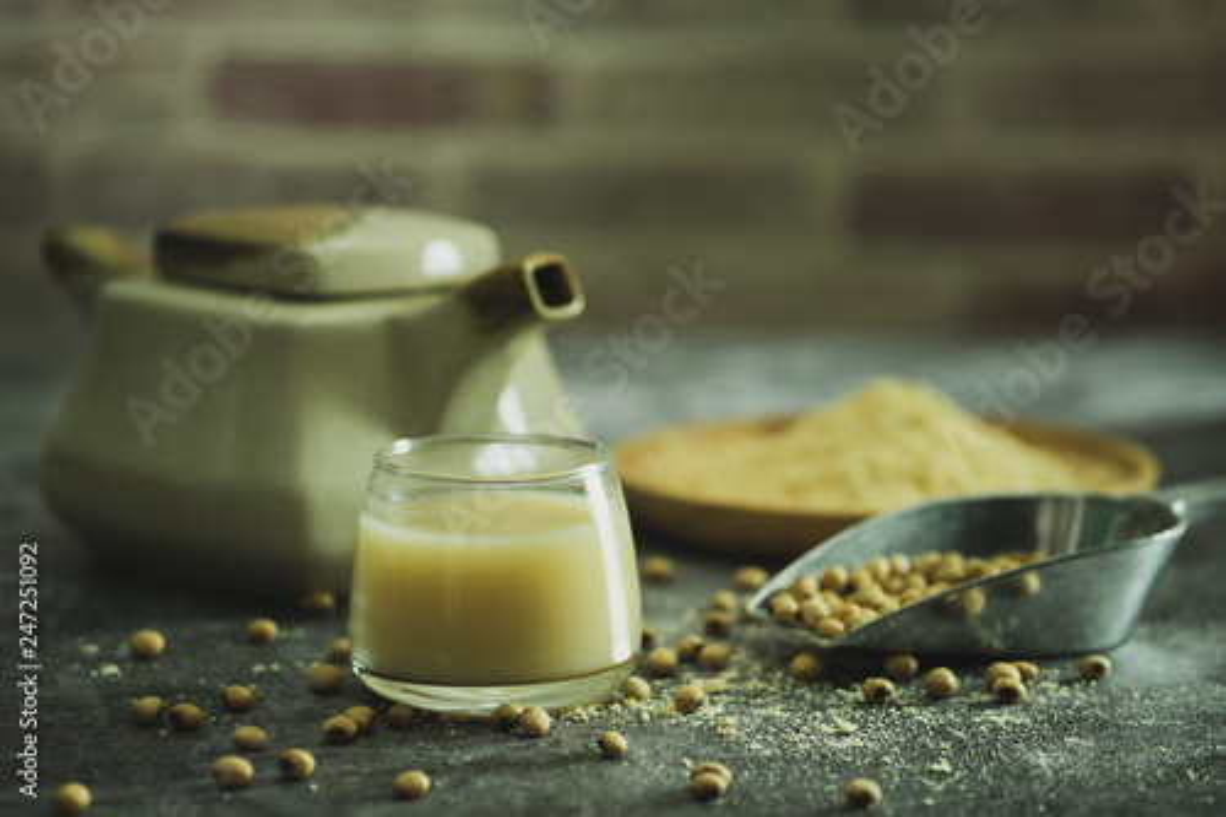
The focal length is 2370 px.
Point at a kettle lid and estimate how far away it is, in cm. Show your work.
Location: (324, 249)
Endpoints: (155, 249), (498, 251)
Span in the image = √((498 - 155)² + (251 - 249)²) = 343 px
True span ≈ 9.8 cm
Distance from the camera = focal length · true span / span in the image = 2370 · 9.8 / 343 = 67.7 cm
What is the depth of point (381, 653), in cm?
58.6
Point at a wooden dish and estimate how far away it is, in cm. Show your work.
Location: (800, 521)
Endpoints: (628, 501), (1153, 462)
Span in the image = √((1153 - 628)² + (501 - 462)²) = 526 px
True span ≈ 16.4 cm
Distance from the camera = focal length · true span / span in the image = 2370 · 16.4 / 526 = 73.9 cm
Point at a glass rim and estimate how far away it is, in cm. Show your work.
Location: (491, 479)
Endpoints: (376, 457), (611, 460)
Span in the image = √((611 - 376)² + (460 - 457)²) = 235 px
True span ≈ 6.0 cm
Distance from the camera = focal length · true span / span in the image = 2370 · 6.0 / 235 = 60.5 cm
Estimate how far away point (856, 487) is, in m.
0.730
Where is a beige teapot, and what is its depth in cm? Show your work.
Location: (283, 379)
Endpoints: (42, 467), (577, 280)
Span in the image = √((577 - 42)² + (467 - 280)²) = 567 px
True span ≈ 15.9 cm
Distance from the camera = focal length · true span / span in the image = 2370 · 15.9 / 567 = 66.5 cm
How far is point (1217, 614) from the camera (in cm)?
66.9
